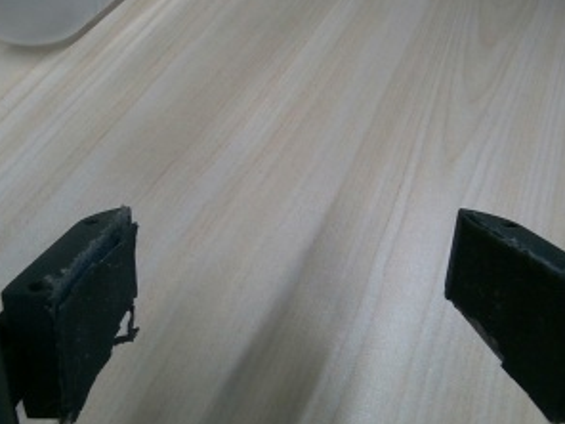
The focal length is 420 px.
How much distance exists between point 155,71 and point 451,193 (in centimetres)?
12.9

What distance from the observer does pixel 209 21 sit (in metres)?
0.18

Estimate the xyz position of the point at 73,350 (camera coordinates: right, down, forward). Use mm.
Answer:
(-35, 23, 67)

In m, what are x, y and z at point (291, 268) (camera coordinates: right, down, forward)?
(0.003, 0.019, 0.142)

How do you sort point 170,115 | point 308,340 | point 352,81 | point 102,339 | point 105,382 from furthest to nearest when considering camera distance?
point 352,81 > point 170,115 > point 308,340 > point 105,382 > point 102,339

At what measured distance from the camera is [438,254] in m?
0.16

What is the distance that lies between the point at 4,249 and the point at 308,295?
0.315 feet

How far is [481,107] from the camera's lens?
19.9cm

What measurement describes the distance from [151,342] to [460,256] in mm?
88

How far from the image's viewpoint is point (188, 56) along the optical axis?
0.549ft

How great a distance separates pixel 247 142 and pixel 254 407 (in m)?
0.09

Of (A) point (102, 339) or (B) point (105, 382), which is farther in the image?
(B) point (105, 382)

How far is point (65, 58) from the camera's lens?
0.500 feet

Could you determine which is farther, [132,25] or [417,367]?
[132,25]

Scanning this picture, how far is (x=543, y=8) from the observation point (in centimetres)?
24.7

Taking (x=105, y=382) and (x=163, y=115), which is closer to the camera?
(x=105, y=382)

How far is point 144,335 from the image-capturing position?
121mm

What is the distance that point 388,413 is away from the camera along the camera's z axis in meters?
0.13

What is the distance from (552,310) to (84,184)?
130 millimetres

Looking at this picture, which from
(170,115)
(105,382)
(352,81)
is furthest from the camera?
(352,81)

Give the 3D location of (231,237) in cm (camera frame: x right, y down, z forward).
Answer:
(-1.7, 0.9, 14.1)

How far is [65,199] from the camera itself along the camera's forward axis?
0.13m

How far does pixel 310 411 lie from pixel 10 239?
105 millimetres
